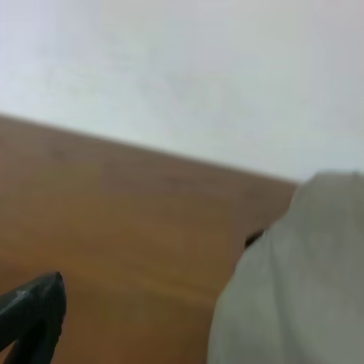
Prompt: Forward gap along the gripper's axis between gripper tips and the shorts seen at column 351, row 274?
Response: 20.4cm.

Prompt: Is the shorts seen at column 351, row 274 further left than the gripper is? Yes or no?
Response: No.

